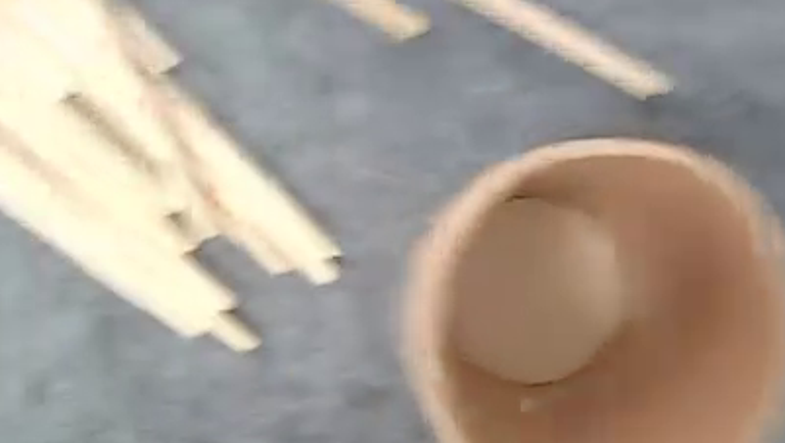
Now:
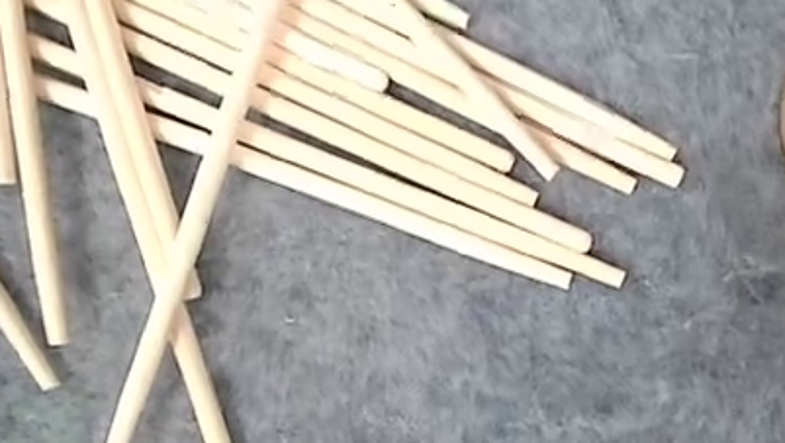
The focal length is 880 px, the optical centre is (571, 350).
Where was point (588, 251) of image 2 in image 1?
[227, 310]
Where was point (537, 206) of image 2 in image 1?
[190, 256]
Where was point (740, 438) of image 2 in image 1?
out of view
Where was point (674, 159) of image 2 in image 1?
[335, 256]
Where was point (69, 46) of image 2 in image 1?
out of view
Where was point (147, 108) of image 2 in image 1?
out of view
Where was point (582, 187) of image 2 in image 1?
[237, 254]
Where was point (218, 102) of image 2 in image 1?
out of view
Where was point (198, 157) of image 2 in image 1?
out of view
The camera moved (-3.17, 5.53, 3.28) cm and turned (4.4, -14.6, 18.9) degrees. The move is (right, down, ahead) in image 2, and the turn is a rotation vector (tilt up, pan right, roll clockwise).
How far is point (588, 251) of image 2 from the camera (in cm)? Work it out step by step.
Match in image 1: (227, 310)
Lens distortion: small
Corrected for the turn = (227, 310) rotated by (-4.4, 14.6, -18.9) degrees = (478, 449)
Disparity in y = 449 - 251 = 198 px
Pixels from centre = 449 - 350 = 99 px
Depth = (focal length * move down - pixels from centre * move ahead) / disparity = (880 * 5.53 - 99 * 3.28) / 198 = (4866.4 - 324.72) / 198 = 4541.68 / 198 = 22.9 cm
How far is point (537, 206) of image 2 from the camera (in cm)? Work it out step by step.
Match in image 1: (190, 256)
Lens distortion: small
Corrected for the turn = (190, 256) rotated by (-4.4, 14.6, -18.9) degrees = (433, 411)
Disparity in y = 411 - 206 = 205 px
Pixels from centre = 411 - 350 = 61 px
Depth = (focal length * move down - pixels from centre * move ahead) / disparity = (880 * 5.53 - 61 * 3.28) / 205 = (4866.4 - 200.08) / 205 = 4666.32 / 205 = 22.8 cm
